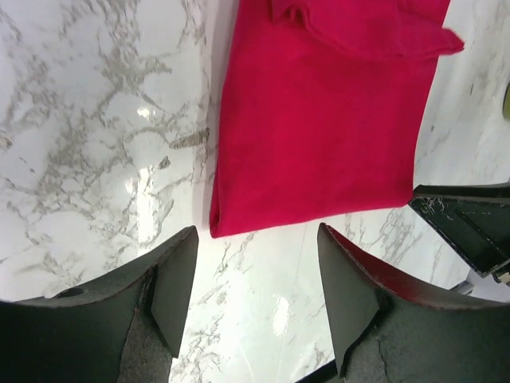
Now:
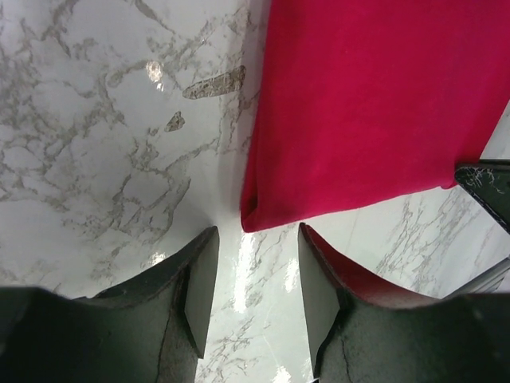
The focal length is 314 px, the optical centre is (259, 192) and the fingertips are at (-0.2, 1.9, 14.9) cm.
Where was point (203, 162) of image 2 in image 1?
[182, 189]
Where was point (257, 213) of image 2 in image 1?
[220, 225]
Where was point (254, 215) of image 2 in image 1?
[218, 226]
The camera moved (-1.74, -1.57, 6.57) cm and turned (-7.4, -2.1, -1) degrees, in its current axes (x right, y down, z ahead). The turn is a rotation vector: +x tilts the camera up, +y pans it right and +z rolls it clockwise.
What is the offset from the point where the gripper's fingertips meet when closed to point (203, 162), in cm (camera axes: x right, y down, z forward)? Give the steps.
Match in image 1: (182, 189)
Lens distortion: small
Corrected for the turn = (182, 189) rotated by (7.4, 2.1, 1) degrees = (194, 147)
Parallax in y = 147 - 162 = -15 px
Pixels from centre = 147 - 192 = -45 px
Depth = (focal length × move down - pixels from centre × move ahead) / parallax = (314 × (-1.57) - (-45) × 6.57) / (-15) = (-492.98 - (-295.65)) / (-15) = -197.33 / (-15) = 13.2 cm
Right of the camera = (x - centre x) × depth / focal length = (203 - 259) × 13.2 / 314 = -2.4 cm
Down from the camera = (y - centre y) × depth / focal length = (162 - 192) × 13.2 / 314 = -1.3 cm
Offset = (right, down, depth) - fingertips = (-2.4, -1.3, 13.2) - (-0.2, 1.9, 14.9) = (-2.2, -3.2, -1.7) cm
If I closed now, would that point be between the fingertips? no
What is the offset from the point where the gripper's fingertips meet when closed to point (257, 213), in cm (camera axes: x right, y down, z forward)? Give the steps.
Match in image 1: (220, 225)
Lens distortion: small
Corrected for the turn = (220, 225) rotated by (7.4, 2.1, 1) degrees = (232, 184)
Parallax in y = 184 - 213 = -29 px
Pixels from centre = 184 - 192 = -8 px
Depth = (focal length × move down - pixels from centre × move ahead) / parallax = (314 × (-1.57) - (-8) × 6.57) / (-29) = (-492.98 - (-52.56)) / (-29) = -440.42 / (-29) = 15.2 cm
Right of the camera = (x - centre x) × depth / focal length = (257 - 259) × 15.2 / 314 = -0.1 cm
Down from the camera = (y - centre y) × depth / focal length = (213 - 192) × 15.2 / 314 = 1.0 cm
Offset = (right, down, depth) - fingertips = (-0.1, 1.0, 15.2) - (-0.2, 1.9, 14.9) = (0.1, -0.9, 0.3) cm
If I closed now, would that point be between the fingertips? maybe
